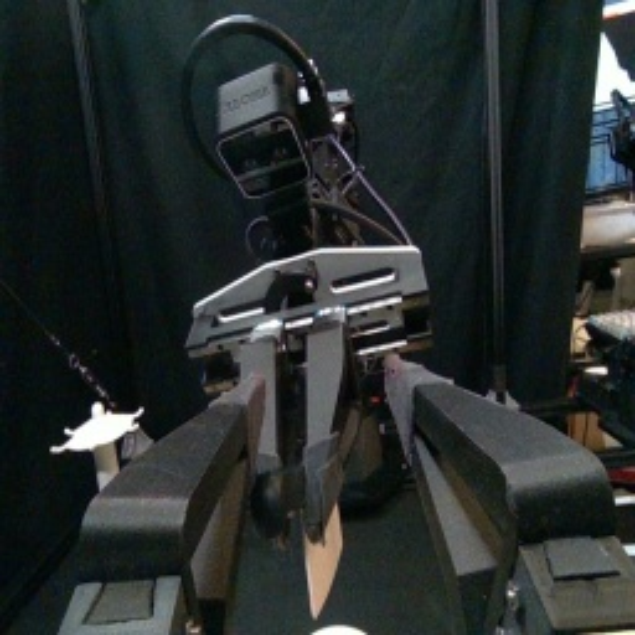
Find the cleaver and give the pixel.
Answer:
(323, 566)

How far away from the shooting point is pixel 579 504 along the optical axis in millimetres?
72
